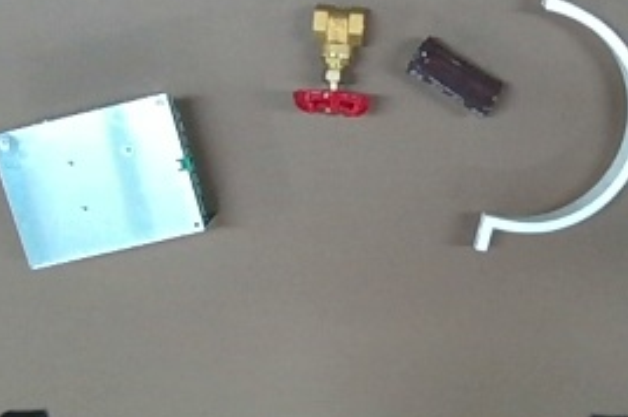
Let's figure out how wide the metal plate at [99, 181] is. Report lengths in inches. 5 in.
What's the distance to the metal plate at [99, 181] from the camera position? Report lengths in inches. 24 in.
